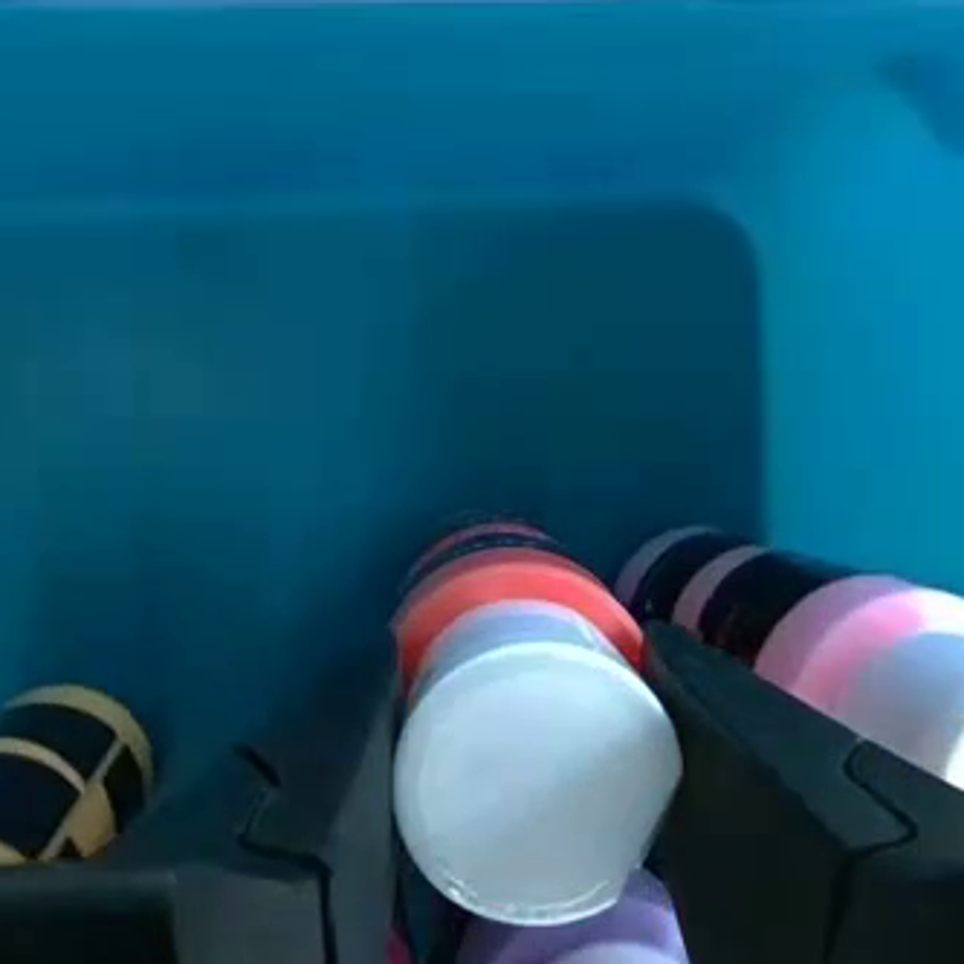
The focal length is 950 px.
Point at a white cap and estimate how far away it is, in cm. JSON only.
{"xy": [534, 748], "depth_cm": 8.3}
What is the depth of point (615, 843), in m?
0.084
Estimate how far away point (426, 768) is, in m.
0.082
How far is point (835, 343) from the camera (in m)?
0.173
